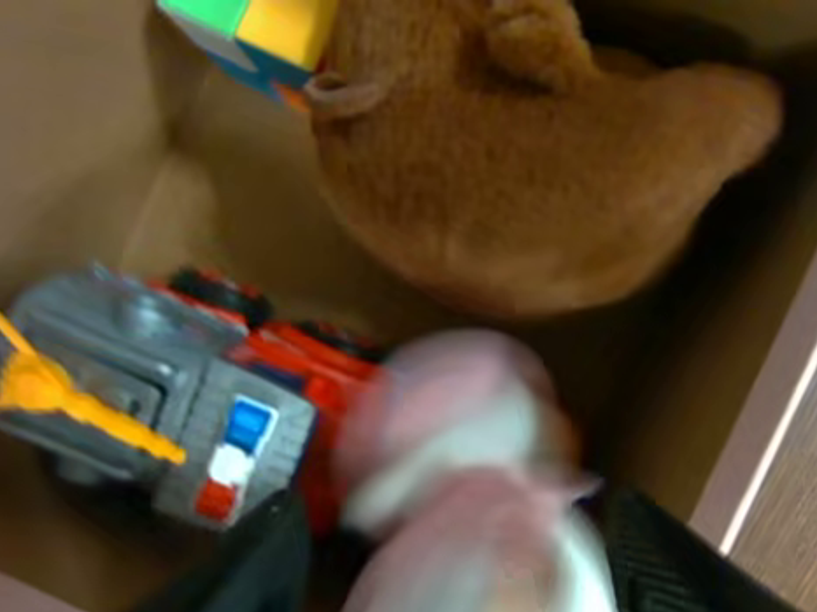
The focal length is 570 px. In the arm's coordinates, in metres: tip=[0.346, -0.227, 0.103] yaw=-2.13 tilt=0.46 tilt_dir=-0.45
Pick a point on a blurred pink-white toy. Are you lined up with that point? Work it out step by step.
Blurred pink-white toy: pixel (460, 446)
Going straight down, the gripper lands at: (467, 454)
Gap right in the image ≈ -0.002 m
Gap up in the image ≈ 0.001 m
Image right, in the arm's axes = (cos(yaw), sin(yaw)) = (cos(-2.13), sin(-2.13)) = (-0.531, -0.848)
Image up, in the arm's axes = (-sin(yaw), cos(yaw)) = (0.848, -0.531)
Move = gap right * image right + gap up * image up = -0.002 * (-0.531, -0.848) + 0.001 * (0.848, -0.531) = (0.002, 0.001) m
New position = tip + move = (0.346, -0.227) + (0.002, 0.001) = (0.348, -0.226) m
Distance to move = sqrt(0.002^2 + 0.001^2) = 0.002 m
Lined up (within 0.02 m)? 0.002 < 0.02, so yes
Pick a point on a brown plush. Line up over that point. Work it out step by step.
Brown plush: pixel (511, 158)
Going straight down, the gripper lands at: (467, 454)
Gap right in the image ≈ 0.009 m
Gap up in the image ≈ 0.072 m
Image right, in the arm's axes = (cos(yaw), sin(yaw)) = (cos(-2.13), sin(-2.13)) = (-0.531, -0.848)
Image up, in the arm's axes = (-sin(yaw), cos(yaw)) = (0.848, -0.531)
Move = gap right * image right + gap up * image up = 0.009 * (-0.531, -0.848) + 0.072 * (0.848, -0.531) = (0.056, -0.046) m
New position = tip + move = (0.346, -0.227) + (0.056, -0.046) = (0.402, -0.273) m
Distance to move = sqrt(0.056^2 + (-0.046)^2) = 0.072 m
Already lined up (within 0.02 m)? 0.072 >= 0.02, so no
